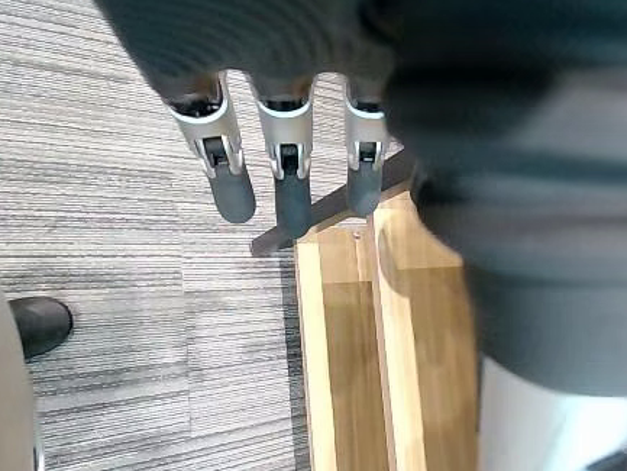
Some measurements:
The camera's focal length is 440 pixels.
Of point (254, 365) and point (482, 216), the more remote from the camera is point (254, 365).
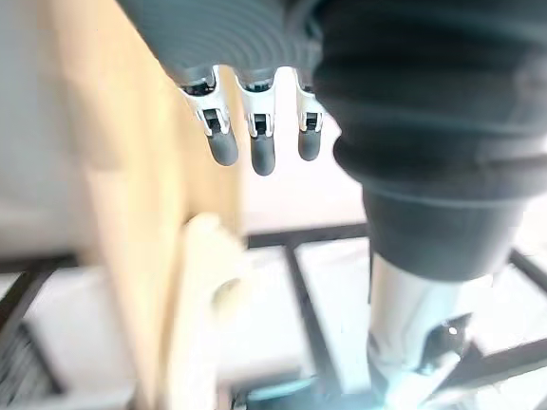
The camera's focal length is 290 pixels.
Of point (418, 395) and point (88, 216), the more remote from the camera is point (88, 216).
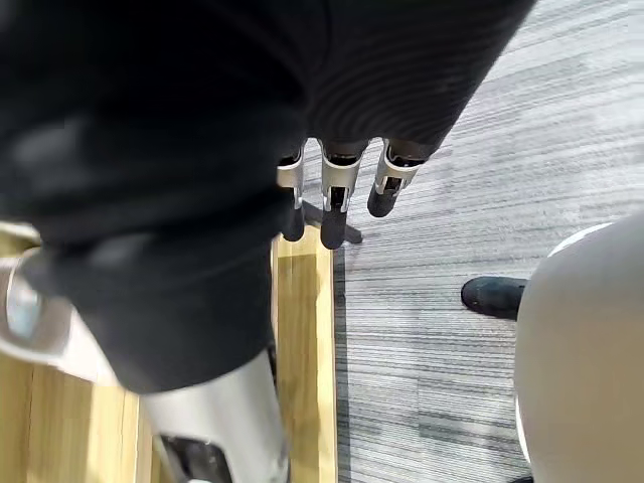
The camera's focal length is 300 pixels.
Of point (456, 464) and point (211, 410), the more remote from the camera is point (456, 464).
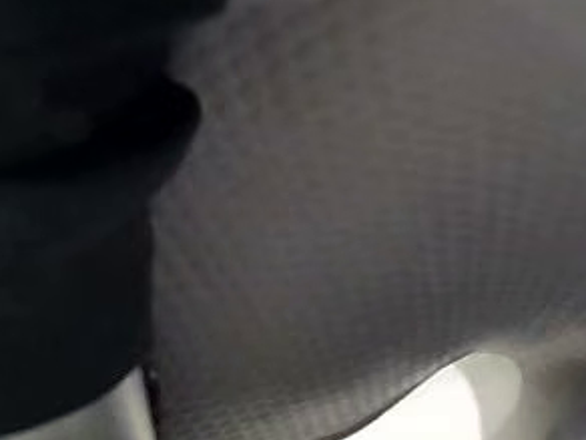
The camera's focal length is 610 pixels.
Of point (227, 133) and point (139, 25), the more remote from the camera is point (227, 133).
